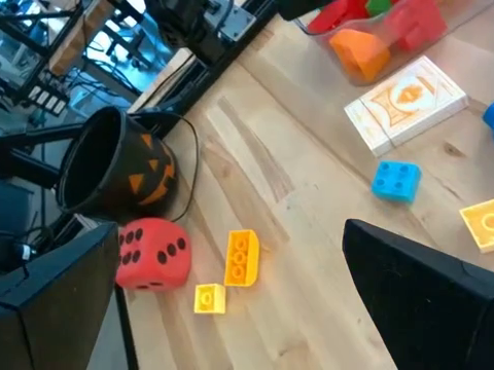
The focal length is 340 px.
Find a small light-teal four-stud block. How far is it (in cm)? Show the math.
Location: (395, 184)
Opposite edges: (391, 199), (401, 161)
Span in the image = √((401 - 391)² + (199 - 161)²) = 39 px
Real span ≈ 3.7 cm
Depth = focal length × real span / span in the image = 340 × 3.7 / 39 = 32.3 cm
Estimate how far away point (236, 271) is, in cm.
38.3
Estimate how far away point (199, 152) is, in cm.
54.6
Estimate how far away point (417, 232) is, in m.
0.296
